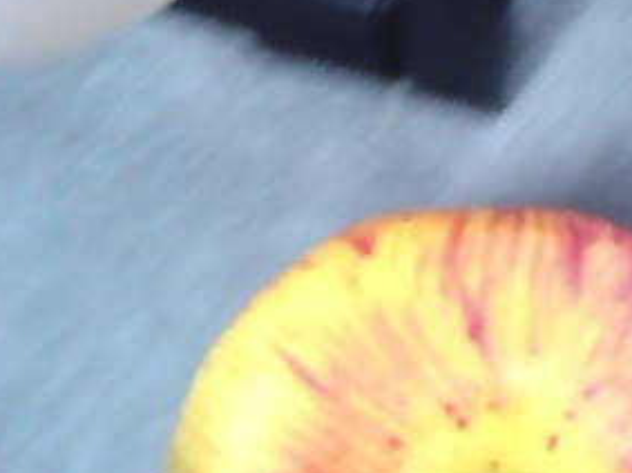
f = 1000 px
depth of pixel (x=505, y=228)	3.5 inches
depth of pixel (x=307, y=317)	3.6 inches
depth of pixel (x=481, y=152)	7.2 inches
